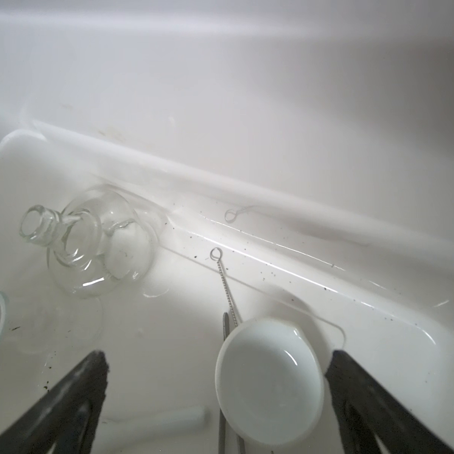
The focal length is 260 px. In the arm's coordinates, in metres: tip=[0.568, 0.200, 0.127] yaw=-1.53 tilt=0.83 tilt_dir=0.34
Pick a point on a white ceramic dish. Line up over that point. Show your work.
White ceramic dish: at (268, 377)
Spot straight below the gripper: (253, 344)
Error right in the image ≈ 0.007 m
Error up in the image ≈ -0.020 m
Image right, in the arm's axes = (cos(yaw), sin(yaw)) = (cos(-1.53), sin(-1.53)) = (0.041, -0.999)
Image up, in the arm's axes = (-sin(yaw), cos(yaw)) = (0.999, 0.041)
Move = error right · image right + error up · image up = 0.007 · (0.041, -0.999) + (-0.020) · (0.999, 0.041) = (-0.020, -0.008) m
Target = tip + move = (0.568, 0.200) + (-0.020, -0.008) = (0.548, 0.192) m
Length of the move = √((-0.020)² + (-0.008)²) = 0.022 m
Lined up before the move (within 0.02 m)? 0.022 ≥ 0.02, so no
